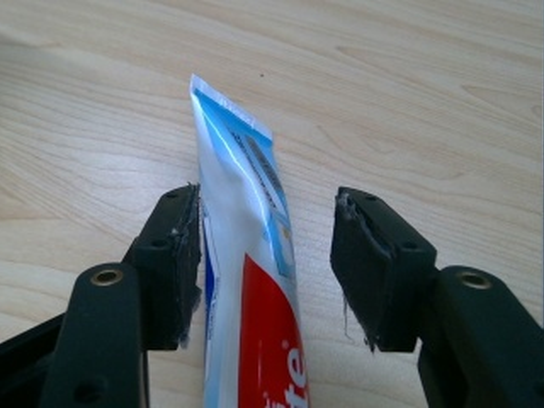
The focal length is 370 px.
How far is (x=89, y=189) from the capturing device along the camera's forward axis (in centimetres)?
16.9

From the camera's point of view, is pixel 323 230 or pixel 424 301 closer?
pixel 424 301

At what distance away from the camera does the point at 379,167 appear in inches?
7.62

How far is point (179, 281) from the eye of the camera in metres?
0.075

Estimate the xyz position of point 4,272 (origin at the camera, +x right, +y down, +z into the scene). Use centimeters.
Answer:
(-11.5, 3.0, 14.8)

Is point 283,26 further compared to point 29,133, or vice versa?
point 283,26

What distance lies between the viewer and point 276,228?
0.356 ft

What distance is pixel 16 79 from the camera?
0.192 metres

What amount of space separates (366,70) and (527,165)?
99mm

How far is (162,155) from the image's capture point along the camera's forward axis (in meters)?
0.182

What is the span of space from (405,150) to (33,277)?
0.188m

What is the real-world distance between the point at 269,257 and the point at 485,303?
51mm

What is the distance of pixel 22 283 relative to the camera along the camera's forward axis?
147mm

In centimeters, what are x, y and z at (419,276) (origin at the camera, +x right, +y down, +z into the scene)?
(2.9, 1.4, 7.5)

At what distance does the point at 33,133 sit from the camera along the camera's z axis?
178 mm

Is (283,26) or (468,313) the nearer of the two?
(468,313)

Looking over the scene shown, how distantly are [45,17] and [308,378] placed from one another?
0.248 metres

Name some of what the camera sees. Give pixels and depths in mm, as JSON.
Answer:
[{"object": "white toothpaste tube", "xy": [252, 281], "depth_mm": 100}]
